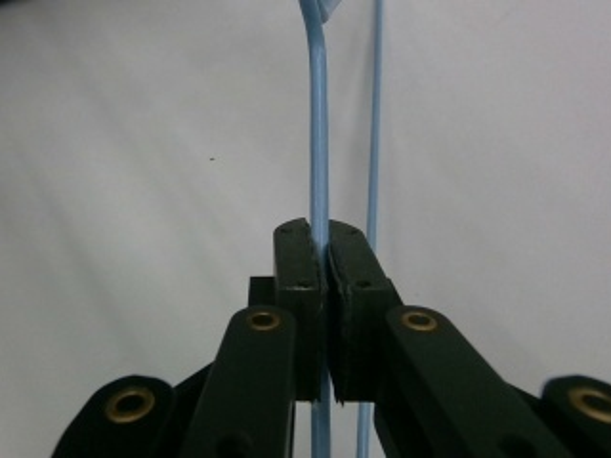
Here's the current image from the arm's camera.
> I need the actual distance from the surface at [86, 222] to the surface at [41, 310], not the on-screen one. Answer in millimetres. Digits only.
44
> How far off is the surface at [0, 100] from whoever took this picture (millimetres)? Digits only.
216
> Along the viewing direction, how far away is the surface at [527, 260] (millimetres)? Digits only.
204
> Depth to the surface at [41, 310], please. Answer in millimetres. Digits only.
174
> How far from the camera would you say the surface at [604, 348] is (millimetres)? Digits only.
190
> Compare the surface at [86, 222] with the surface at [602, 20]: which one is closer to the camera?
surface at [86, 222]
